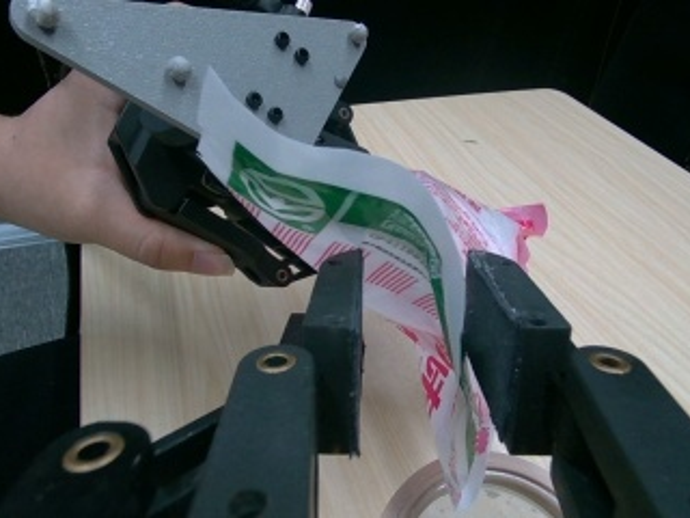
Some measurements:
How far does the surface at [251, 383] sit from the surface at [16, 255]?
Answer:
Close to 139.7 centimetres.
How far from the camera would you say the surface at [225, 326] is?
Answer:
Its depth is about 30.4 centimetres.
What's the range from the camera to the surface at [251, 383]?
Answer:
Roughly 6.6 centimetres from the viewpoint.
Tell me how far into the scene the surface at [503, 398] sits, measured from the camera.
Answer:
That's 7.6 centimetres.
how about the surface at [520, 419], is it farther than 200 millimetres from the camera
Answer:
no
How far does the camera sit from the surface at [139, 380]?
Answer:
Looks like 27.2 centimetres.
